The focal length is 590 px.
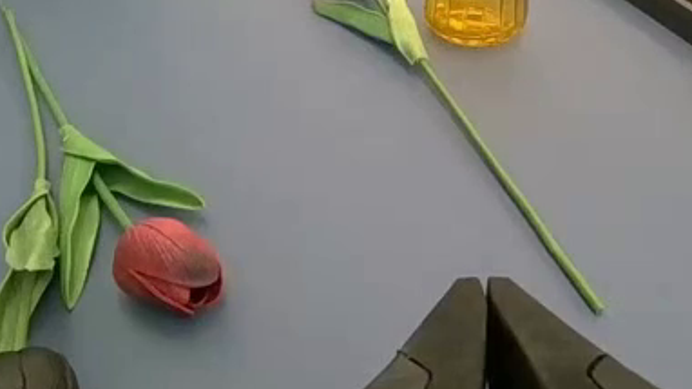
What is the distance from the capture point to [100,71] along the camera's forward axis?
37.8 centimetres

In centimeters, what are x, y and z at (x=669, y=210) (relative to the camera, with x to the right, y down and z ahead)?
(15.2, 0.8, 25.6)

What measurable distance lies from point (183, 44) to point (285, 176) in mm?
147

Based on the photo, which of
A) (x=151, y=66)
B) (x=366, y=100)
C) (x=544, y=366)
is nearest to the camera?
(x=544, y=366)

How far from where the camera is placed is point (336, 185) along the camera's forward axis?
28.9cm

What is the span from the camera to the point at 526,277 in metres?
0.240

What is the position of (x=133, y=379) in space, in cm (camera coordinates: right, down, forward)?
(-7.8, 6.9, 22.8)

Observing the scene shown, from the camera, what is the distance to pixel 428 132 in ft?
1.019

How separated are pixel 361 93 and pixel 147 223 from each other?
5.74 inches

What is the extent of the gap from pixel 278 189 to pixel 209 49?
14.1 cm

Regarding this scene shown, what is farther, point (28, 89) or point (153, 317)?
point (28, 89)

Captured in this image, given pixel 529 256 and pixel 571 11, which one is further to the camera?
pixel 571 11

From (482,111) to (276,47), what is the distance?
0.141 metres

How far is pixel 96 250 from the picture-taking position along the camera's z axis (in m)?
0.275

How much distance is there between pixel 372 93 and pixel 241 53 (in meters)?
0.095

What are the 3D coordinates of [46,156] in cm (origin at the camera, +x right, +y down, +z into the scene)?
(-15.2, -1.9, 32.5)

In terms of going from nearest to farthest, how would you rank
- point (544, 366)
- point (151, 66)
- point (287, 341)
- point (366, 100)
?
point (544, 366), point (287, 341), point (366, 100), point (151, 66)

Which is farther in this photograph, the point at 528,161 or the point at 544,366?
the point at 528,161

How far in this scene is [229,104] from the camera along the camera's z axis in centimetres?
34.3

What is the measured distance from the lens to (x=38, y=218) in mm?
276

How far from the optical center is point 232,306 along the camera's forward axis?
0.246 metres

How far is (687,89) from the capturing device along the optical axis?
319mm

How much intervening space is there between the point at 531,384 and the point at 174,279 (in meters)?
0.188
